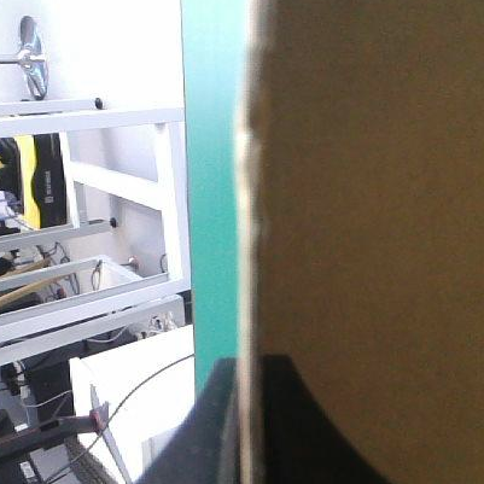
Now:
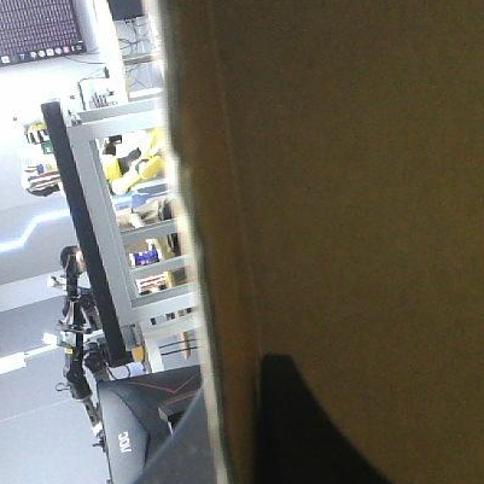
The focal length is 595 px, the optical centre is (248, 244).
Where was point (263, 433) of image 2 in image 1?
on the gripper
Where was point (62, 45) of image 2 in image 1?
out of view
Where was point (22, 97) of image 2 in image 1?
out of view
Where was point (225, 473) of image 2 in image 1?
on the gripper
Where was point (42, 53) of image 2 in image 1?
out of view
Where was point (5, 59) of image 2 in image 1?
out of view
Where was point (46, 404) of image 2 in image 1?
out of view
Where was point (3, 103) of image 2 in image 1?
out of view
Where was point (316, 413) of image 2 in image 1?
on the gripper
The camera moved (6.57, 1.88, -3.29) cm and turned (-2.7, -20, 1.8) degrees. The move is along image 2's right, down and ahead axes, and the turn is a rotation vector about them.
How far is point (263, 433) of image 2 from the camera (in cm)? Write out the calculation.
In image 1: it moves with the camera, so can't triangulate
Depth ≈ 10.2 cm
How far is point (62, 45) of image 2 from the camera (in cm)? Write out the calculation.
In image 1: out of view, so can't triangulate
Depth ≈ 481.8 cm
